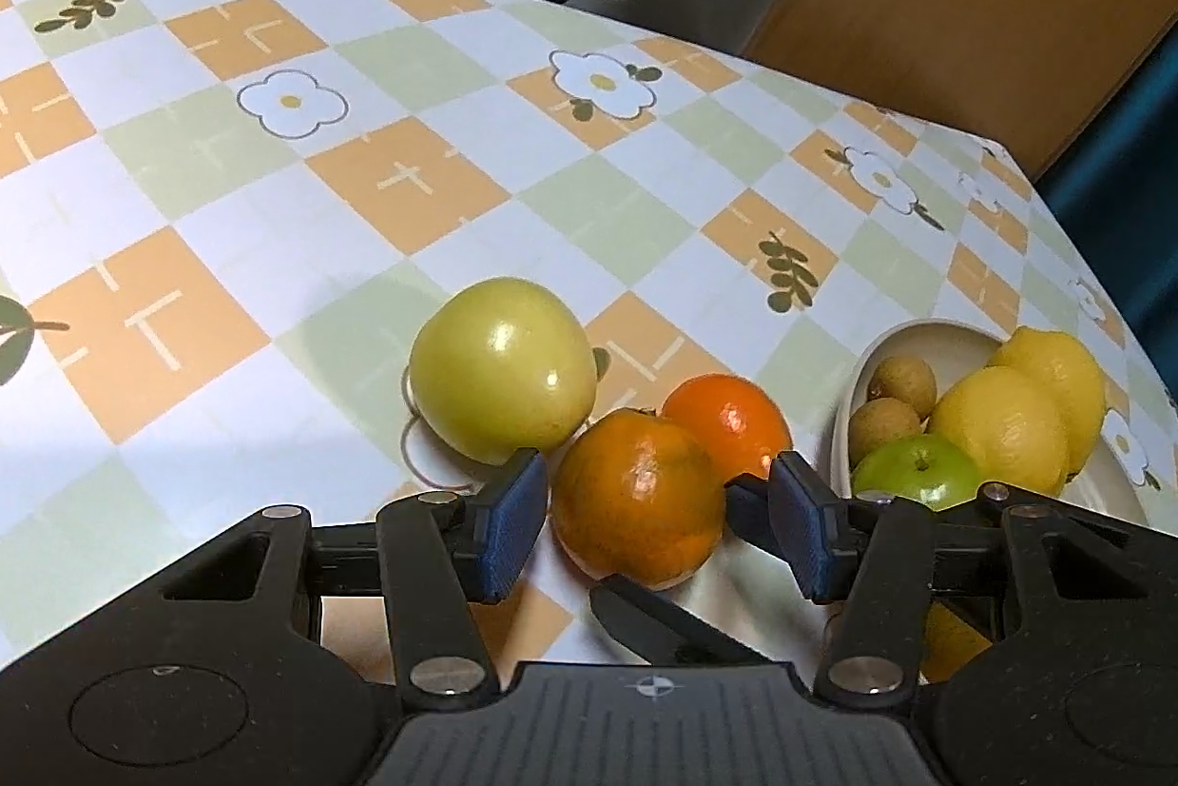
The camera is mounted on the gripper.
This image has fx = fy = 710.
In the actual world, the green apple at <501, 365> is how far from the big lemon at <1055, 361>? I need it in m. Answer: 0.227 m
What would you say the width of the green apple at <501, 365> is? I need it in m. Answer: 0.045 m
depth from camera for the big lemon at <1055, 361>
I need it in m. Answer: 0.264 m
